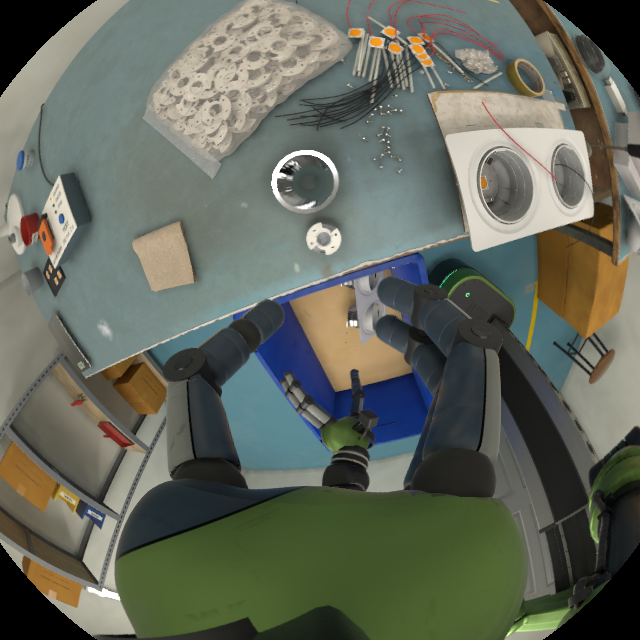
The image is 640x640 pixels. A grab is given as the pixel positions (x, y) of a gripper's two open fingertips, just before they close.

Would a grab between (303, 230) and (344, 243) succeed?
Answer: Yes

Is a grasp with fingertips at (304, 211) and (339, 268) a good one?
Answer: No

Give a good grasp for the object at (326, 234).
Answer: [[299, 231], [349, 240]]

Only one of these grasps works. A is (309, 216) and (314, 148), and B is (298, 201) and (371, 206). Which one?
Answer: A

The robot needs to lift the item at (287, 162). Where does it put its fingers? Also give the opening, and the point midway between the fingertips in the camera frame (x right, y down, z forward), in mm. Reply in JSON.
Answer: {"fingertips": [[298, 216], [316, 148]], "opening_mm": 90, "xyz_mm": [-15, -164, 248]}

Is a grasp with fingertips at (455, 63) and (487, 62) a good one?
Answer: Yes

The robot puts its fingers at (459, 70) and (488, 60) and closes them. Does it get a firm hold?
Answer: Yes

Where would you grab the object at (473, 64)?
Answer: [[459, 50], [485, 77]]

